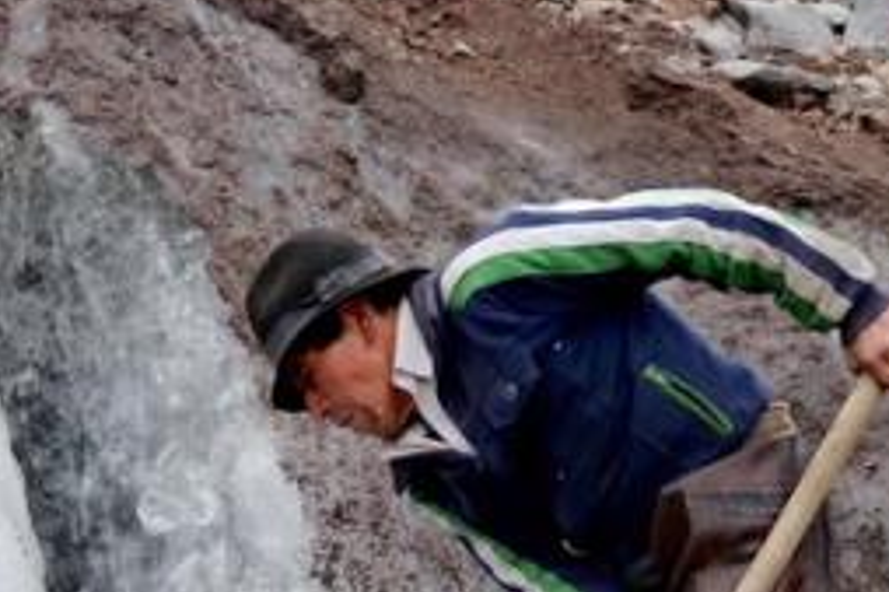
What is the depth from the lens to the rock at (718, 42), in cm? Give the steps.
Opposite edges: (693, 39), (743, 39)
Real size parallel to the image plane ≈ 18.7 cm
Size in the image = 743 - 693 = 50 px
Focal length ≈ 2370 px
Distance from the camera = focal length · real size / size in the image = 2370 · 18.7 / 50 = 886.4 cm
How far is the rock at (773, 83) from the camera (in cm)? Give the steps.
Opposite edges: (711, 69), (831, 97)
Real size parallel to the image plane ≈ 41.9 cm
Size in the image = √((831 - 711)² + (97 - 69)²) = 123 px
Distance from the camera = focal length · real size / size in the image = 2370 · 41.9 / 123 = 807.3 cm
